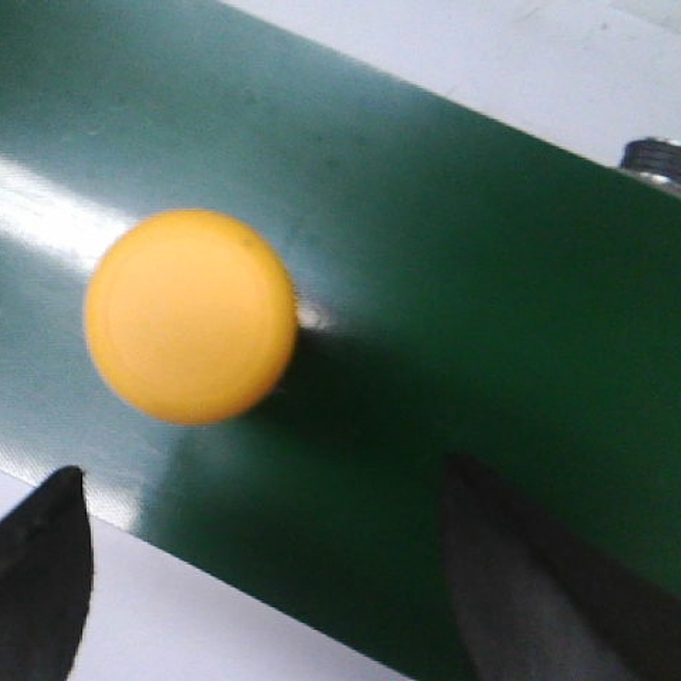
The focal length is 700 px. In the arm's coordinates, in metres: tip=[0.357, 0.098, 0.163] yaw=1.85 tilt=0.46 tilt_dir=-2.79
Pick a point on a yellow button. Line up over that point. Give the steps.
Yellow button: at (189, 305)
Spot straight below the gripper: (284, 467)
Gap right in the image: about -0.012 m
Gap up in the image: about 0.034 m
Image right, in the arm's axes = (cos(yaw), sin(yaw)) = (cos(1.85), sin(1.85)) = (-0.276, 0.961)
Image up, in the arm's axes = (-sin(yaw), cos(yaw)) = (-0.961, -0.276)
Move = gap right * image right + gap up * image up = -0.012 * (-0.276, 0.961) + 0.034 * (-0.961, -0.276) = (-0.029, -0.021) m
Goal = tip + move = (0.357, 0.098) + (-0.029, -0.021) = (0.328, 0.077) m
Length of the move = sqrt((-0.029)^2 + (-0.021)^2) = 0.036 m
Lined up before moving (within 0.02 m)? 0.036 >= 0.02, so no
